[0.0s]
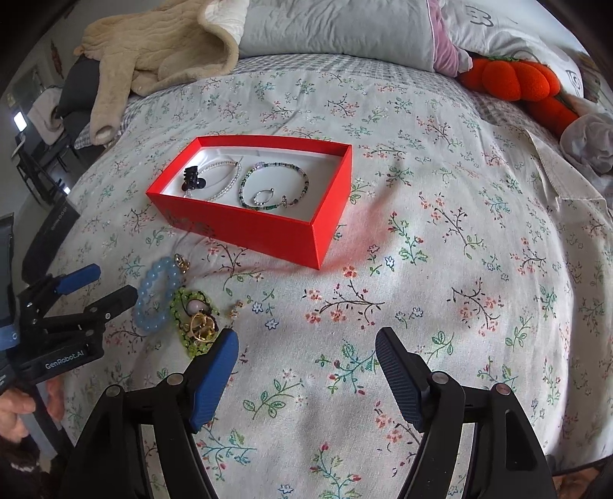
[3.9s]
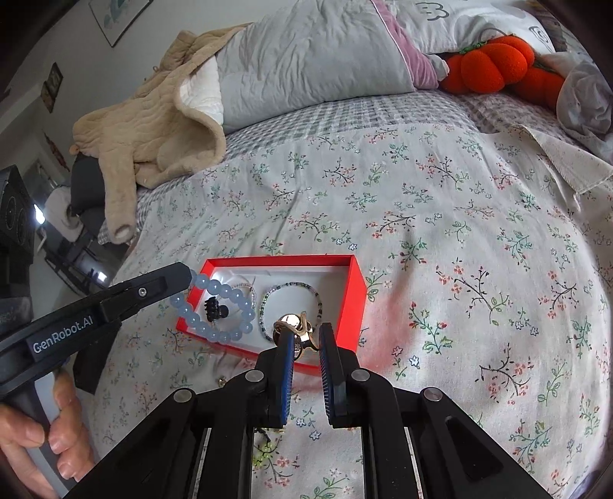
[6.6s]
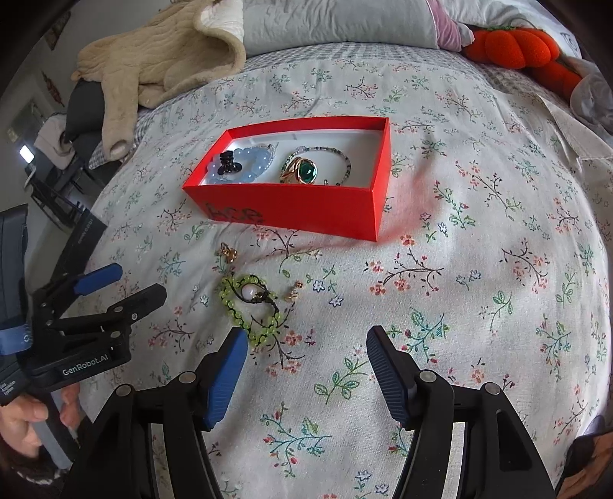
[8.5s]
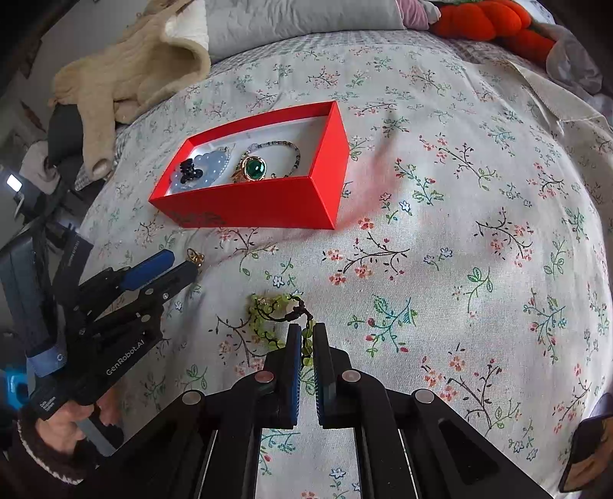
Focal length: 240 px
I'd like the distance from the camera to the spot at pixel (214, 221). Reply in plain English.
From the lens, the spot at pixel (214, 221) is about 206 millimeters away.
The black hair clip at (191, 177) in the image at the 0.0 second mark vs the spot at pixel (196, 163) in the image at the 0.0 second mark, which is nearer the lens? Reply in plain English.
Between the black hair clip at (191, 177) in the image at the 0.0 second mark and the spot at pixel (196, 163) in the image at the 0.0 second mark, the one more in the foreground is the black hair clip at (191, 177) in the image at the 0.0 second mark.
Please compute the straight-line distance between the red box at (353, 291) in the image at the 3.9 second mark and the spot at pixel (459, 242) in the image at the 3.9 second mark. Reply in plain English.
Measured point to point, the red box at (353, 291) in the image at the 3.9 second mark and the spot at pixel (459, 242) in the image at the 3.9 second mark are 131 millimeters apart.
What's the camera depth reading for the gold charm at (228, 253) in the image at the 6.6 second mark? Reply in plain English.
The gold charm at (228, 253) in the image at the 6.6 second mark sits 212 millimeters from the camera.
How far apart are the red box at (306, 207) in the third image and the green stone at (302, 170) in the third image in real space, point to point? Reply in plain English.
The 3D distance between the red box at (306, 207) in the third image and the green stone at (302, 170) in the third image comes to 28 millimeters.
